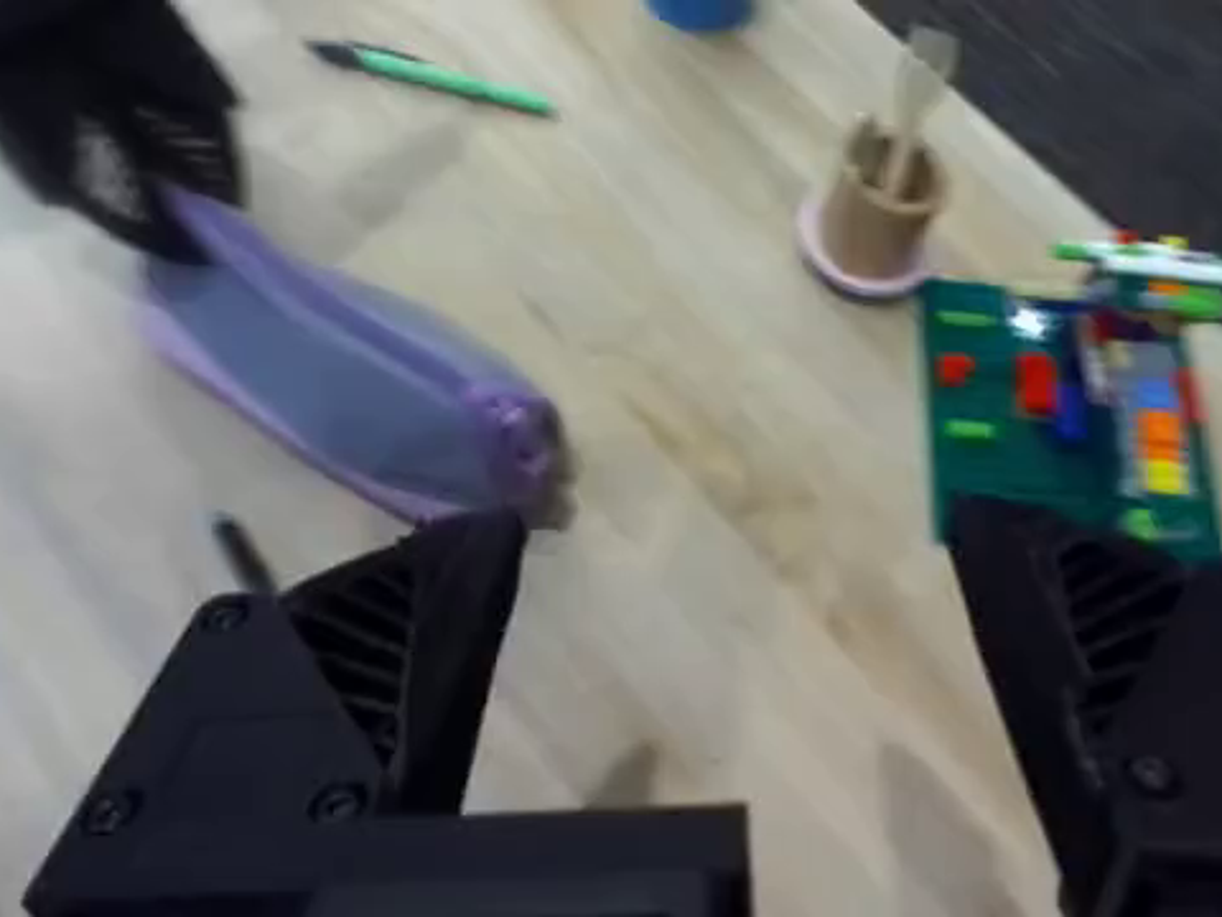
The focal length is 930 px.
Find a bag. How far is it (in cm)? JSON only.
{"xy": [355, 370], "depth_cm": 38.2}
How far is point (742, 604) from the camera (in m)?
0.451
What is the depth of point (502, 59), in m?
0.570
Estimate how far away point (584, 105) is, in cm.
56.5
